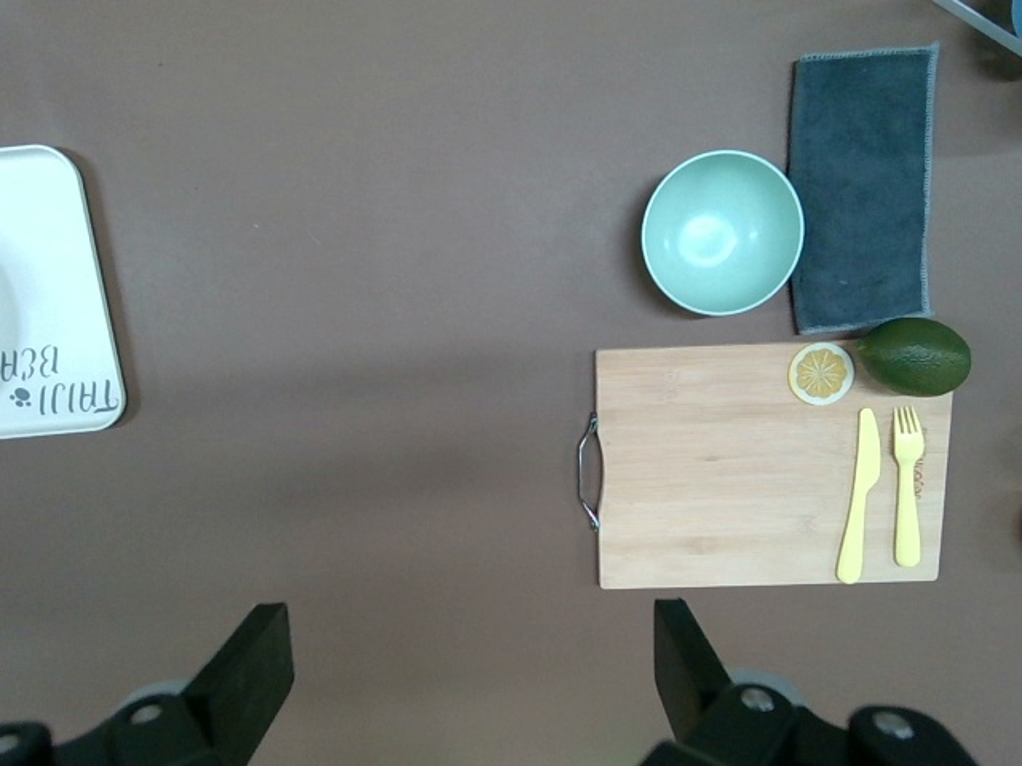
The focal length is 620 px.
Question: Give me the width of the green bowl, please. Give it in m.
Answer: My estimate is 0.134m.

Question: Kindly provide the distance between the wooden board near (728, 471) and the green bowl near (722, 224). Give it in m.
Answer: Roughly 0.229m.

